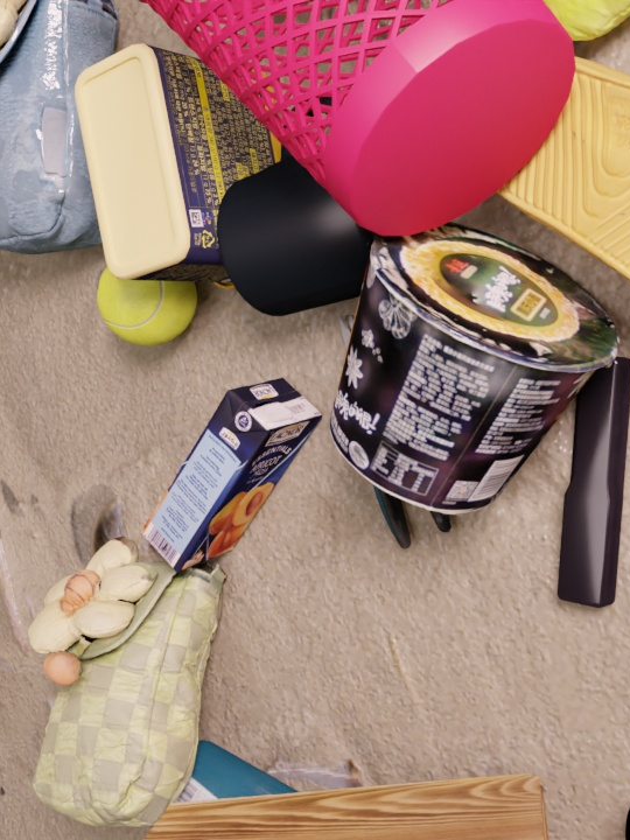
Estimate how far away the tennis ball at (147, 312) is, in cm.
71.7
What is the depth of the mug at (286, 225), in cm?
62.2
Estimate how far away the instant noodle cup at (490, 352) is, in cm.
56.3
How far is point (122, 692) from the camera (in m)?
0.654
